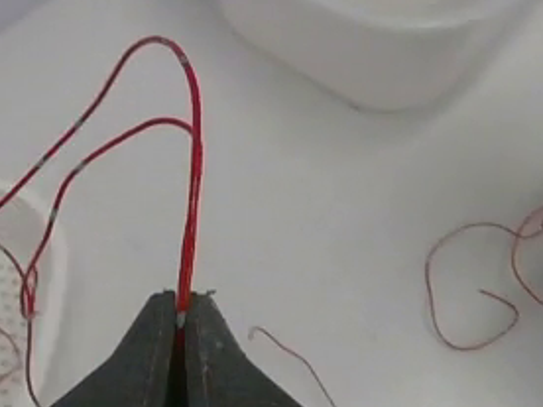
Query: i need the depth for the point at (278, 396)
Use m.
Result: I'd estimate 0.094 m.
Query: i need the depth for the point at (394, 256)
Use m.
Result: I'd estimate 0.602 m.
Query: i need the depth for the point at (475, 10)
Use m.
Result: I'd estimate 0.521 m.
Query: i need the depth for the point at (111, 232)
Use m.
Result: I'd estimate 0.616 m.
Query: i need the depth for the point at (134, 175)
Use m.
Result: I'd estimate 0.640 m.
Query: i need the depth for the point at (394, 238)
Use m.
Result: I'd estimate 0.609 m.
